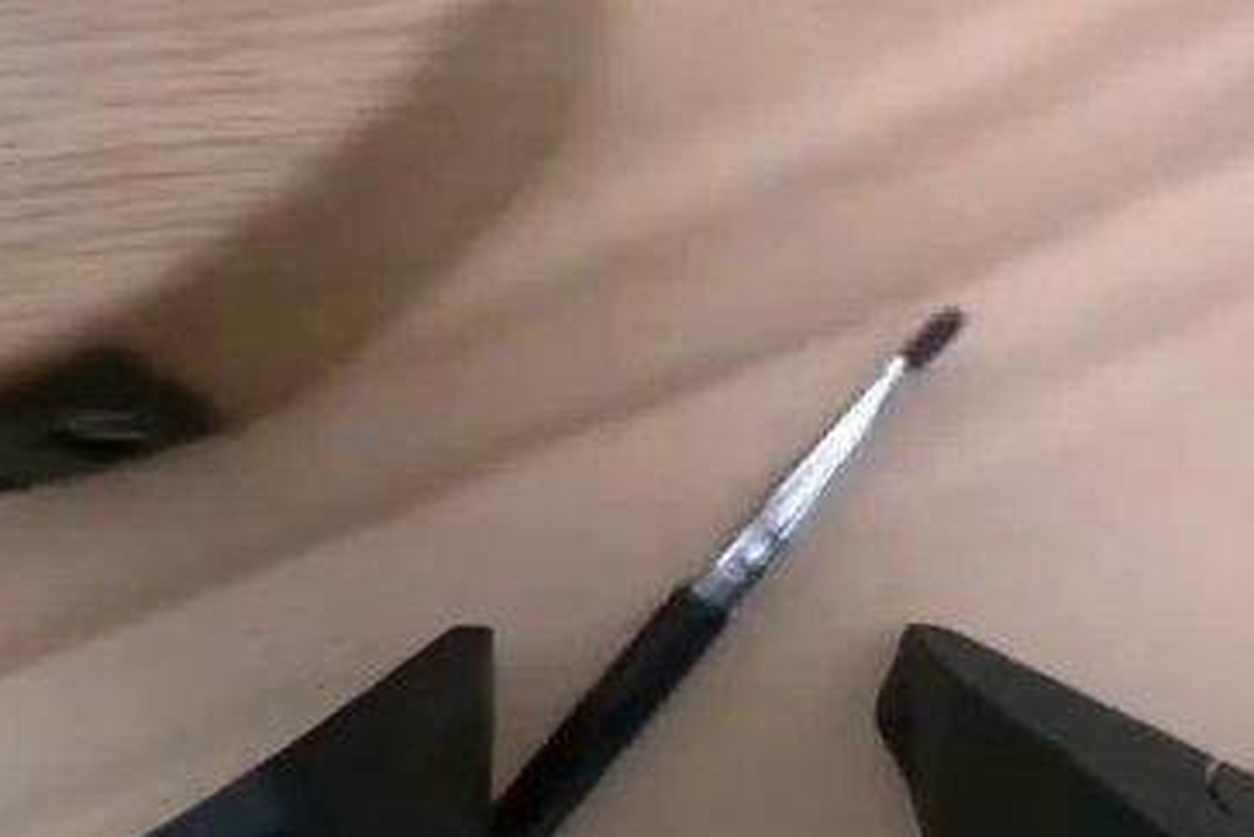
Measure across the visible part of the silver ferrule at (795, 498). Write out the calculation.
Real span ~ 3.0 cm
Opposite edges: (709, 602), (905, 366)
Span in the image = sqrt((905 - 709)**2 + (602 - 366)**2) = 307 px
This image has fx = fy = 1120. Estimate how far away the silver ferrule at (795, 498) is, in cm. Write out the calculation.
Distance = focal length * real span / span in the image = 1120 * 3.0 / 307 = 10.9 cm
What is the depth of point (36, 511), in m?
0.11
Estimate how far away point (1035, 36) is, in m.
0.11
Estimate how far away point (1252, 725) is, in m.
0.10
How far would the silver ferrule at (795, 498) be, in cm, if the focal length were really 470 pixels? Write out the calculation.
Distance = focal length * real span / span in the image = 470 * 3.0 / 307 = 4.6 cm
